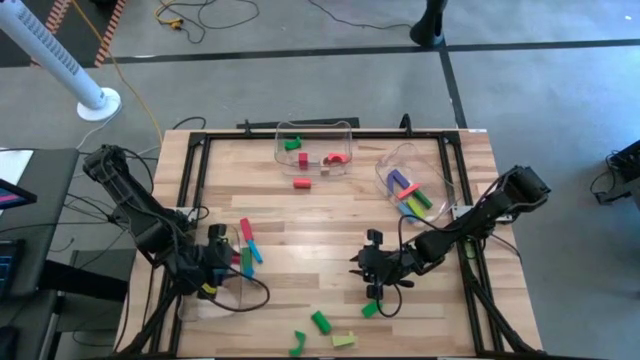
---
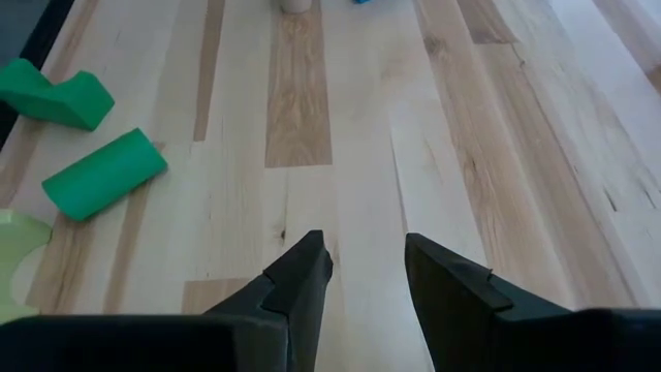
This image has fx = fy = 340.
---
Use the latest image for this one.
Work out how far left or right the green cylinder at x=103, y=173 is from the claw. Left 14.8cm.
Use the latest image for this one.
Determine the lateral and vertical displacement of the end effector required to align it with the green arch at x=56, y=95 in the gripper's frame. Left 19.4cm, then up 3.6cm.
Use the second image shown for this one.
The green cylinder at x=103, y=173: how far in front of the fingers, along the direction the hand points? 9.1cm.
